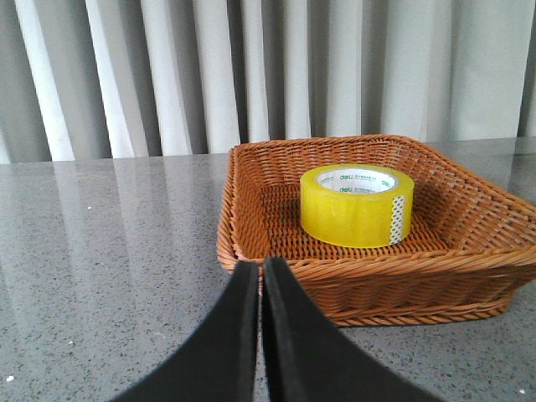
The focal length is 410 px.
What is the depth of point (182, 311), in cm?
32.9
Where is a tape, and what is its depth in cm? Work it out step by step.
Position in the image: (356, 205)
Edges: (300, 202), (411, 208)
Apparent size = sqrt((411 - 300)**2 + (208 - 202)**2) = 111 px
Physical size ~ 10.8 cm
Depth = focal length * physical size / apparent size = 410 * 10.8 / 111 = 39.9 cm
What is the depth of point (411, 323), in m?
0.307
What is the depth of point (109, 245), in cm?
44.3
